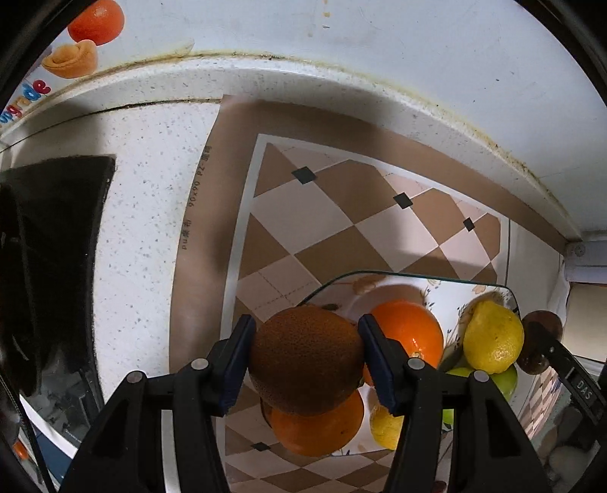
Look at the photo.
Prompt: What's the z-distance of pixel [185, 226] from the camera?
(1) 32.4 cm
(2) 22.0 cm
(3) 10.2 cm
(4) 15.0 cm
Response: 4

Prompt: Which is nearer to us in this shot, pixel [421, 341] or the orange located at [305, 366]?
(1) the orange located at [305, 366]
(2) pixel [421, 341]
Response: 1

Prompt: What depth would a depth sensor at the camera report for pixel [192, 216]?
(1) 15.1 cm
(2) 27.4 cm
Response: 1

